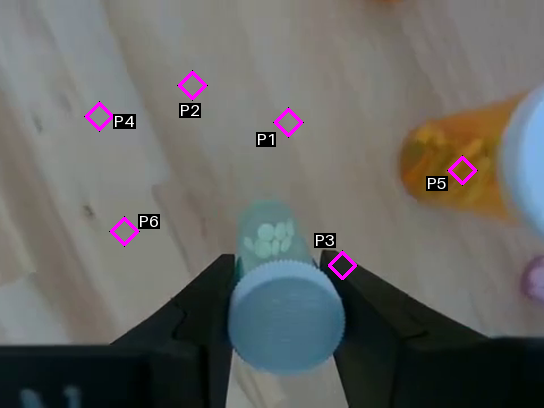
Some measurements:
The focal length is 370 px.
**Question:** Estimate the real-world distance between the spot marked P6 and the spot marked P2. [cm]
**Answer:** Approx. 12.7 cm

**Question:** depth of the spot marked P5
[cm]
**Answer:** Approx. 12.8 cm

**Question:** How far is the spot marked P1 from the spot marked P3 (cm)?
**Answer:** Approx. 7.1 cm

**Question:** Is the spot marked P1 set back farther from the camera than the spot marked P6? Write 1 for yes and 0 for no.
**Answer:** 0

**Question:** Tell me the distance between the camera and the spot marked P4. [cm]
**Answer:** Approx. 27.2 cm

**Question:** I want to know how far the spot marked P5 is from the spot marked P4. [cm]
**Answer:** Approx. 25.0 cm

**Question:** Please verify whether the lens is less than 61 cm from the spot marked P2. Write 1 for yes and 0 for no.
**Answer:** 1

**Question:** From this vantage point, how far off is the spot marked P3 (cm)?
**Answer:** Approx. 9.5 cm

